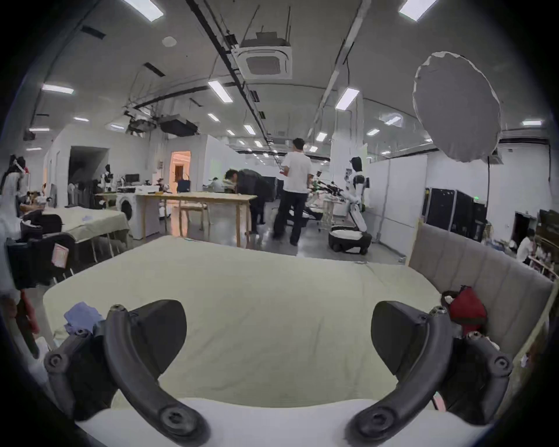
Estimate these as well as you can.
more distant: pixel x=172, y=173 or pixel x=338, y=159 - Pixel x=172, y=173
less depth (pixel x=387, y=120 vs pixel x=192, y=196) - Pixel x=192, y=196
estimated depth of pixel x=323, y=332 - 1.5 ft
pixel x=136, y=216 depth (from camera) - 6.1 ft
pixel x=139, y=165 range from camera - 17.0 ft
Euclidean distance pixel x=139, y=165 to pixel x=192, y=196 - 21.4 ft
